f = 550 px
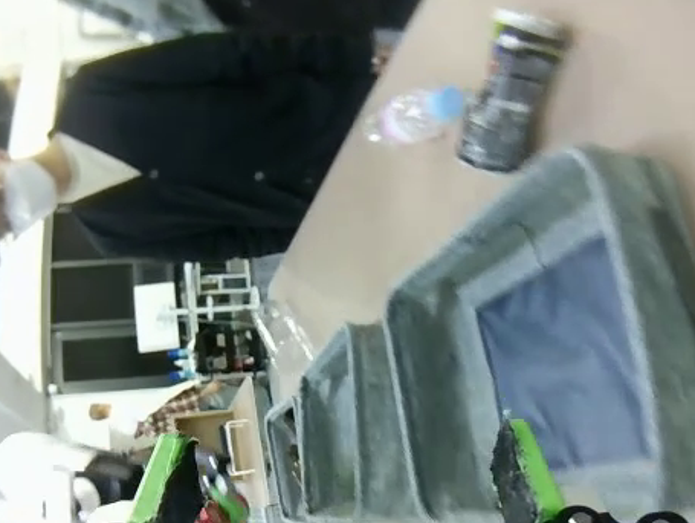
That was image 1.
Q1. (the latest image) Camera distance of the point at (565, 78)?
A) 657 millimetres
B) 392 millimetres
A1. B

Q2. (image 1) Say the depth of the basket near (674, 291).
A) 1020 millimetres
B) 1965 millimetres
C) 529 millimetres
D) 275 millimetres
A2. D

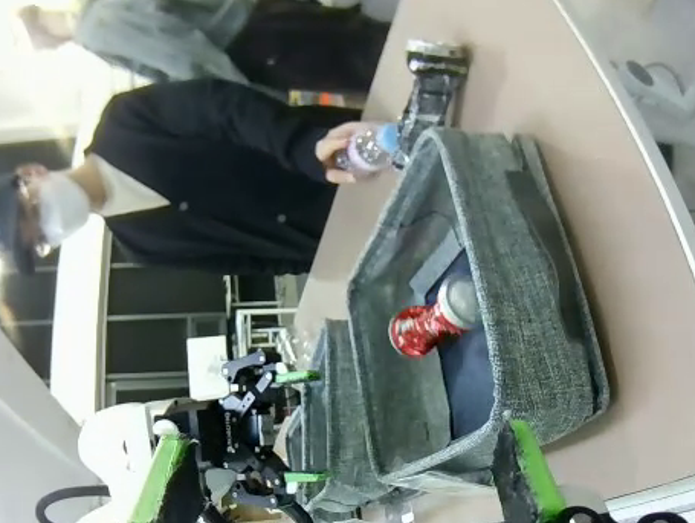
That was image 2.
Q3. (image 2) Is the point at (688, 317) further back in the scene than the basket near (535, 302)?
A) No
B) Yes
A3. A

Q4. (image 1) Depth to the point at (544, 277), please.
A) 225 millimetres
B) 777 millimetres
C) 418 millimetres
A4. C

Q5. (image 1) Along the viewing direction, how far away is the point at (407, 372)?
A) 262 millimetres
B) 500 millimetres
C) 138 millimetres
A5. B

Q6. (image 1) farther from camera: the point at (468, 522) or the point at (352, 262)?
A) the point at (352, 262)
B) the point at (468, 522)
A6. A

